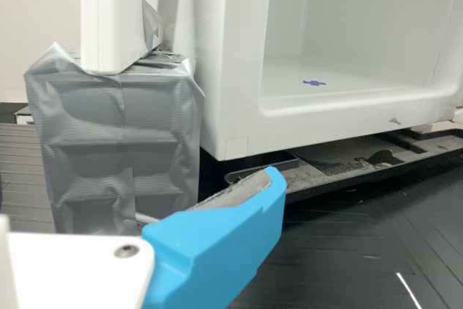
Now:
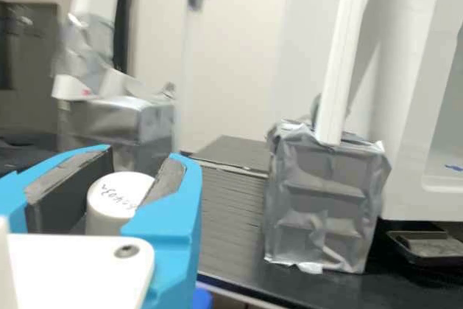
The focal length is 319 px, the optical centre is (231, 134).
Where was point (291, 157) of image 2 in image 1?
[50, 100]
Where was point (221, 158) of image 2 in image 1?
hidden
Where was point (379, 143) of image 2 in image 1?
[185, 63]
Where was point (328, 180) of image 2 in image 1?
[120, 126]
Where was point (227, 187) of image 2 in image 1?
hidden
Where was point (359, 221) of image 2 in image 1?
[177, 173]
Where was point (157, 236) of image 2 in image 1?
on the gripper
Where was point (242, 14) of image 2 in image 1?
out of view
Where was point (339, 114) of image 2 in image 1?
[110, 22]
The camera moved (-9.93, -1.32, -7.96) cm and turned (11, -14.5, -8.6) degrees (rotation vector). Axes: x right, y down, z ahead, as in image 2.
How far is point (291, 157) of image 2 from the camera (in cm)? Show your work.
Match in image 1: (50, 100)
Lens distortion: small
With the camera's turn undone = (50, 100) rotated by (-11, 14.5, 8.6) degrees = (148, 144)
Parallax in x = 148 - 291 = -143 px
Pixels from centre = 148 - 231 = -83 px
Depth = (focal length · move right - pixels from centre · move ahead) / parallax = (319 · (-9.93) - (-83) · (-7.96)) / (-143) = (-3167.67 - 660.68) / (-143) = -3828.35 / (-143) = 26.8 cm
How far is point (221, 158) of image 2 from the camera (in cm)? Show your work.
Match in image 1: hidden, so can't triangulate
Depth ≈ 60.0 cm
